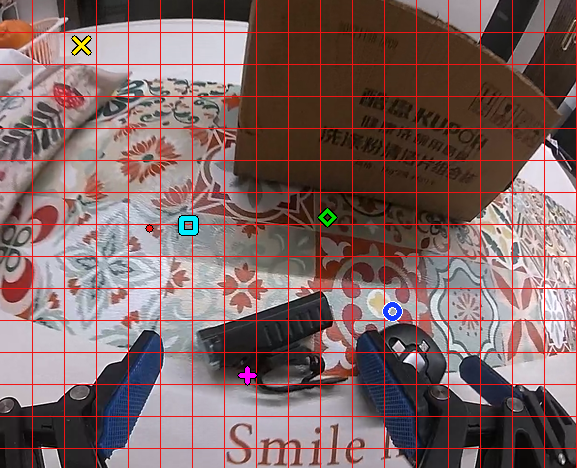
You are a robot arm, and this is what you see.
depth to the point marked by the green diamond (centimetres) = 21.5
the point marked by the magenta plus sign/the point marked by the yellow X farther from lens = point marked by the yellow X
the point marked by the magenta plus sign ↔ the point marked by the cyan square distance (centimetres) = 10.4
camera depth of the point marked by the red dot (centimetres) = 17.9
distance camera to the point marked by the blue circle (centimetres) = 18.5
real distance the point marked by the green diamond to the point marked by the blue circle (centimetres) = 8.3
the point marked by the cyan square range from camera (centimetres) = 18.7
